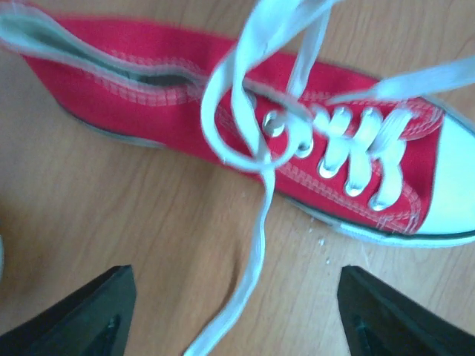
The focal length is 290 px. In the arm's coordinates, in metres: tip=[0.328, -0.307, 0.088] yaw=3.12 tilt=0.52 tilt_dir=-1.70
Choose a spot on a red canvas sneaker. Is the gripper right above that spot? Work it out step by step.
Red canvas sneaker: pixel (365, 152)
Spot straight below the gripper: (229, 247)
Gap right in the picture ≈ 0.062 m
Gap up in the picture ≈ 0.049 m
Picture right, in the arm's axes = (cos(yaw), sin(yaw)) = (cos(3.12), sin(3.12)) = (-1.000, 0.022)
Picture up, in the arm's axes = (-sin(yaw), cos(yaw)) = (-0.022, -1.000)
Move = gap right × picture right + gap up × picture up = 0.062 × (-1.000, 0.022) + 0.049 × (-0.022, -1.000) = (-0.063, -0.048) m
Target = tip + move = (0.328, -0.307) + (-0.063, -0.048) = (0.265, -0.355) m
Length of the move = √((-0.063)² + (-0.048)²) = 0.079 m
Lined up (within 0.02 m)? 0.079 ≥ 0.02, so no
